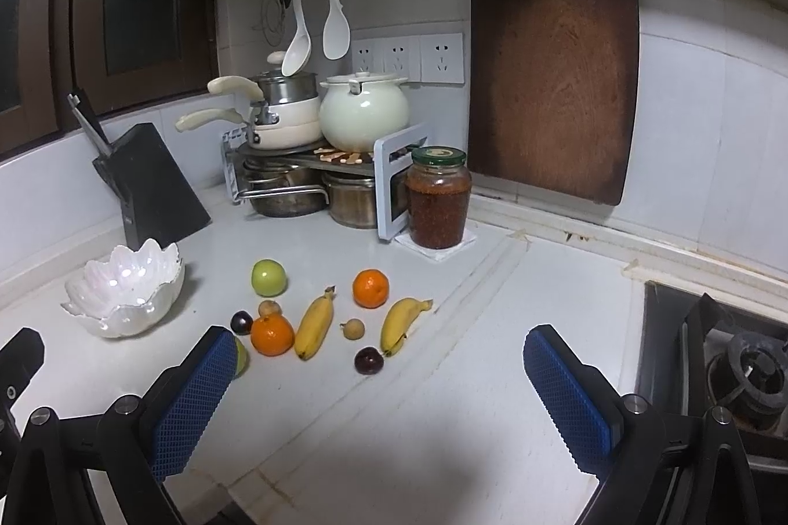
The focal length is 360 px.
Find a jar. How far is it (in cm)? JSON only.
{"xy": [437, 178], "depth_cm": 50.7}
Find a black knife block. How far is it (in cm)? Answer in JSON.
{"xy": [160, 206], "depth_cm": 56.2}
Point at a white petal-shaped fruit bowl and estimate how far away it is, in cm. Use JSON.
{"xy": [124, 295], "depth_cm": 43.5}
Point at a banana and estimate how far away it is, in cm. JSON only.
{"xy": [315, 324], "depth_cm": 37.3}
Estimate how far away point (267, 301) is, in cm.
41.0
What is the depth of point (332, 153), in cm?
60.0
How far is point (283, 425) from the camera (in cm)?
27.6
